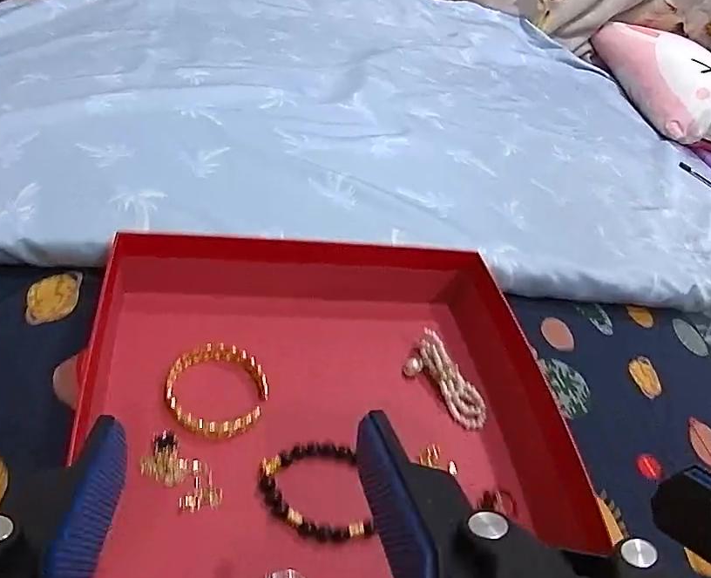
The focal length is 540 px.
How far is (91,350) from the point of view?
8.83 inches

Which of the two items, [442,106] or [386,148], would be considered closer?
[386,148]

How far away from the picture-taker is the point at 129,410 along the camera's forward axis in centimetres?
26.1

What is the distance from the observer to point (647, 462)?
1.053 ft

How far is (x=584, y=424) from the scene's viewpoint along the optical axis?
334 mm

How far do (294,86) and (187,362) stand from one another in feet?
1.23

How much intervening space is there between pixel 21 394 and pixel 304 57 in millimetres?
548

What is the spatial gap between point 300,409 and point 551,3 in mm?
1098

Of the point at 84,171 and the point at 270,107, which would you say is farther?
the point at 270,107

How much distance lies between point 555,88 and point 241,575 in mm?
898

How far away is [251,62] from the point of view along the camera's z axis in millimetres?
593

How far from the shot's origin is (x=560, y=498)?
25.4cm

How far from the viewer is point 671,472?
1.048ft

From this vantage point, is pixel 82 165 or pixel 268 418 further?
pixel 82 165

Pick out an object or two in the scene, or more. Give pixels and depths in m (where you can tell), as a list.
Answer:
- gold bracelet (217, 393)
- pink pillow (692, 84)
- light blue quilt (326, 110): 0.521 m
- dark bead bracelet (313, 493)
- pearl bracelet (448, 380)
- red tray (291, 251): 0.330 m

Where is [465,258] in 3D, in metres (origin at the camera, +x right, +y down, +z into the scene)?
(0.076, -0.020, 0.363)

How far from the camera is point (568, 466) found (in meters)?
0.25

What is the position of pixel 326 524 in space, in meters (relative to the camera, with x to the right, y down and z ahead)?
(-0.010, 0.114, 0.243)
